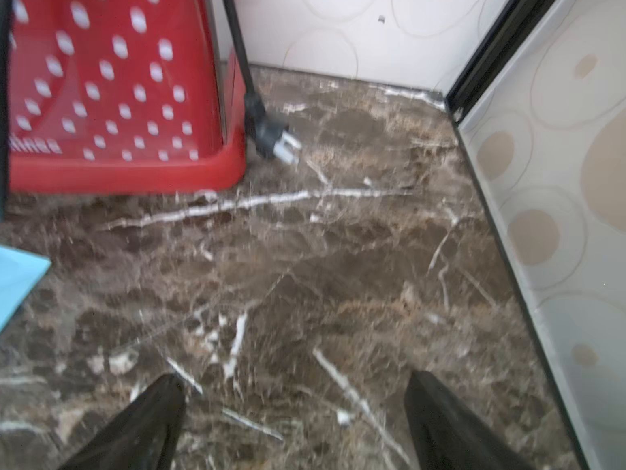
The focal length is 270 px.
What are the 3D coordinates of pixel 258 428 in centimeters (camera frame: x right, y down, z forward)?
(-3.4, 11.2, 16.8)

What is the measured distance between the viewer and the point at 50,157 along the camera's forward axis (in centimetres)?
18.5

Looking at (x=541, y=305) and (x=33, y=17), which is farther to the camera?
(x=541, y=305)

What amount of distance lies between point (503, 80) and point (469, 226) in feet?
0.68

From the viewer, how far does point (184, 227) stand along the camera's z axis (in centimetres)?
21.7

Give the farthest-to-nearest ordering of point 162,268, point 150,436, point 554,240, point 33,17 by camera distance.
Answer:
point 554,240
point 162,268
point 33,17
point 150,436

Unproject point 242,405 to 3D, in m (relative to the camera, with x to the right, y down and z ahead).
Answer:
(-0.045, 0.101, 0.171)

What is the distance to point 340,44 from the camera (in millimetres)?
345

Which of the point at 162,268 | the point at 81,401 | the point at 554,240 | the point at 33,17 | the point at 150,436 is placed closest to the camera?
the point at 150,436

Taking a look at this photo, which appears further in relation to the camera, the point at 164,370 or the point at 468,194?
the point at 468,194

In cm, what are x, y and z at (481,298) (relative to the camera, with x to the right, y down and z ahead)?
(14.3, 5.0, 24.3)

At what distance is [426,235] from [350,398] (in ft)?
0.50

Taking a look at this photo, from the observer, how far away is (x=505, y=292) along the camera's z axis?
0.824 ft

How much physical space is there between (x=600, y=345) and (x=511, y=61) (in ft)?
0.98

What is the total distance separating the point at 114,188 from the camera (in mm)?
207

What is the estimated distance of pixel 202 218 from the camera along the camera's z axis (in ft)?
0.73

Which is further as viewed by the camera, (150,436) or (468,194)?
(468,194)

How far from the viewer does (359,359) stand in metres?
0.20

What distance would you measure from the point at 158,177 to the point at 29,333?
12.6cm

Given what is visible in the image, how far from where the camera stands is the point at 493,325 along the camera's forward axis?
0.23m

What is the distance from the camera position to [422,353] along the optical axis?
0.693 ft

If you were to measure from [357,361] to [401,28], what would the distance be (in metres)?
0.35

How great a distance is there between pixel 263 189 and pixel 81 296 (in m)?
0.16
